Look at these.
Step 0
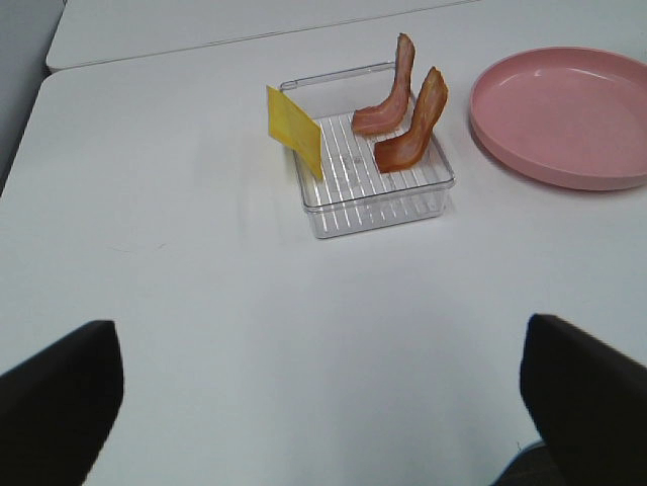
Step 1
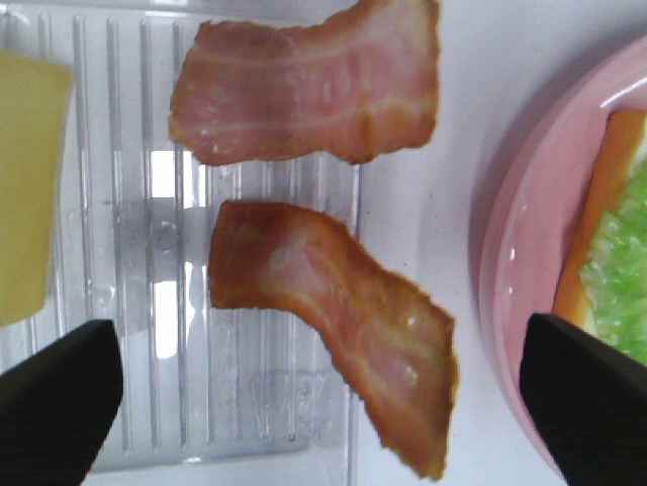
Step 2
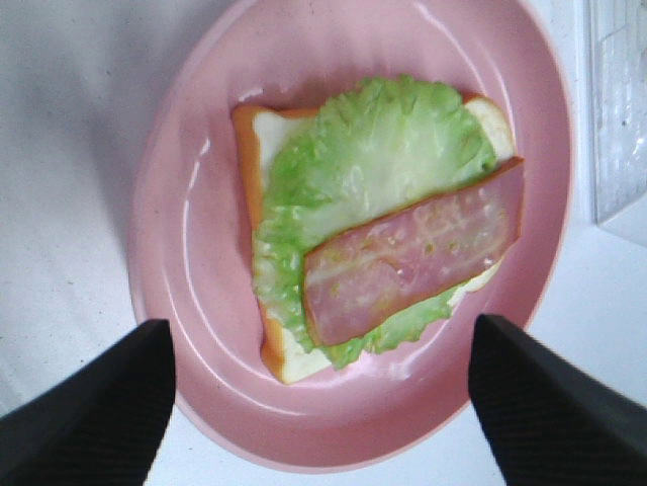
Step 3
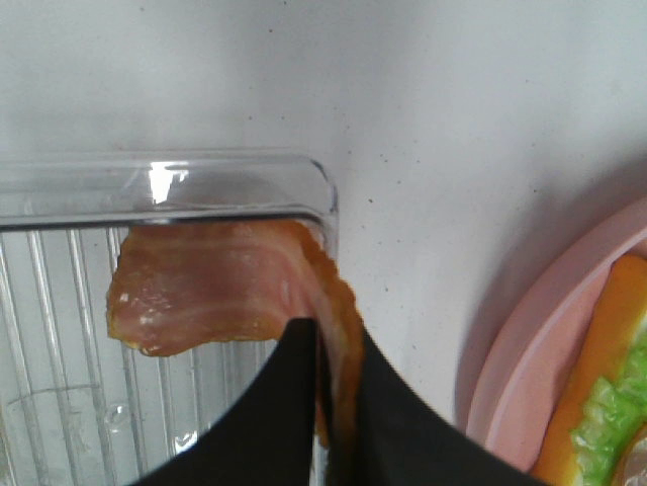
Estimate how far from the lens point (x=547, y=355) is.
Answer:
19.9 cm
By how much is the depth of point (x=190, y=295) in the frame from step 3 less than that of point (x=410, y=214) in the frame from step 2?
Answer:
4.0 cm
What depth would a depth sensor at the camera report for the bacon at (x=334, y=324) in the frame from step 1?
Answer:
16.5 cm
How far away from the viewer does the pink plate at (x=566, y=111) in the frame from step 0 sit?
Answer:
53.3 cm
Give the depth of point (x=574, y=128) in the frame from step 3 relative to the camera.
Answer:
17.8 cm
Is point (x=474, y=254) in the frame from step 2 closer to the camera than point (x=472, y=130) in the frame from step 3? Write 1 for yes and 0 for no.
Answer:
0
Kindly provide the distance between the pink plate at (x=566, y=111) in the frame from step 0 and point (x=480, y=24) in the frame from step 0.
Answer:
20.2 cm
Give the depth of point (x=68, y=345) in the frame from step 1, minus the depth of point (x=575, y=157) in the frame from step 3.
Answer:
-8.1 cm
